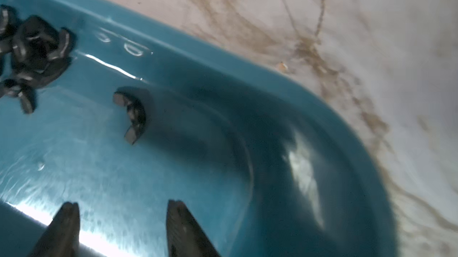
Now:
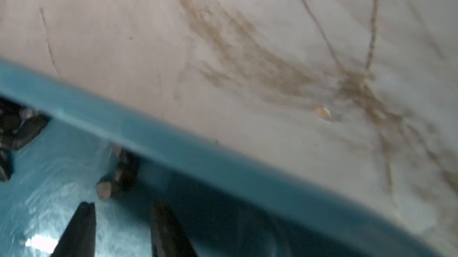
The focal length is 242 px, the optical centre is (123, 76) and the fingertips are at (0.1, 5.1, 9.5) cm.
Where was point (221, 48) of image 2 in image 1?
[210, 14]
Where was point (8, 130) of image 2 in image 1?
[36, 68]
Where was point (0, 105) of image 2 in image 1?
[32, 47]
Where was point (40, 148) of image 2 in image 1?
[60, 90]
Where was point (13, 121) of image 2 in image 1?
[41, 62]
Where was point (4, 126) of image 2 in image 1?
[34, 65]
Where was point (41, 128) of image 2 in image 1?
[63, 70]
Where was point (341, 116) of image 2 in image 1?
[295, 70]
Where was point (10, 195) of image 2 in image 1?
[32, 126]
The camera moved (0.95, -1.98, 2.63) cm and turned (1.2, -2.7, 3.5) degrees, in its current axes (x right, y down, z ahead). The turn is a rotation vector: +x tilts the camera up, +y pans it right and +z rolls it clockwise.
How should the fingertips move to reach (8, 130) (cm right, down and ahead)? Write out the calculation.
Same point in image 1: (36, 68)
Lens distortion: small, but non-square pixels can throw off triangulation
Estimated depth ≈ 10.5 cm
Right of the camera = (x − centre x) × depth / focal length = (8 − 123) × 10.5 / 242 = -5.0 cm
Down from the camera = (y − centre y) × depth / focal length = (130 − 76) × 10.5 / 242 = 2.3 cm
Offset = (right, down, depth) − fingertips = (-5.0, 2.3, 10.5) − (0.1, 5.1, 9.5) = (-5.1, -2.8, 1.0) cm
Would closing now pinch that exact spot? no
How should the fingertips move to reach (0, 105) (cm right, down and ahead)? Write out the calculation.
Same point in image 1: (32, 47)
Lens distortion: small, but non-square pixels can throw off triangulation
Estimated depth ≈ 10.2 cm
Right of the camera = (x − centre x) × depth / focal length = (0 − 123) × 10.2 / 242 = -5.2 cm
Down from the camera = (y − centre y) × depth / focal length = (105 − 76) × 10.2 / 242 = 1.2 cm
Offset = (right, down, depth) − fingertips = (-5.2, 1.2, 10.2) − (0.1, 5.1, 9.5) = (-5.3, -3.9, 0.7) cm
Would closing now pinch that exact spot? no
